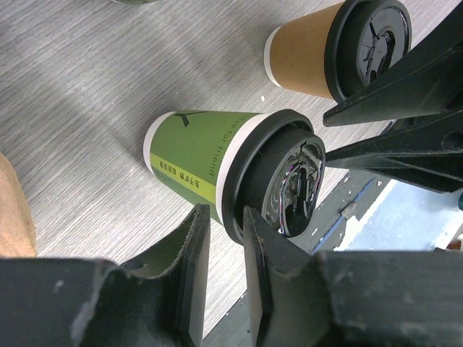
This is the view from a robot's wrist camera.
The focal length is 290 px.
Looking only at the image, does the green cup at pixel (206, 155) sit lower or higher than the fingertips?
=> Higher
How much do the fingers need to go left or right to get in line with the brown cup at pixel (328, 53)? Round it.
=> Right by 8 cm
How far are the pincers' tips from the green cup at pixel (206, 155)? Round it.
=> Roughly 4 cm
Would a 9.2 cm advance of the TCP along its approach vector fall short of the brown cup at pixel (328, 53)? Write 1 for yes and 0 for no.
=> 1
